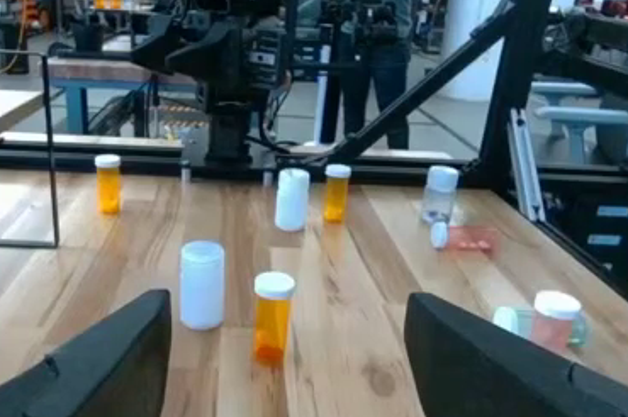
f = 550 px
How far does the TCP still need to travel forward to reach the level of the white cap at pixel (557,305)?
Roughly 9 in.

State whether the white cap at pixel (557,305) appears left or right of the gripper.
Confirmed: right.

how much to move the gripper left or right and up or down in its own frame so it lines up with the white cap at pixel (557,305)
Shift 7 in to the right and 5 in down.

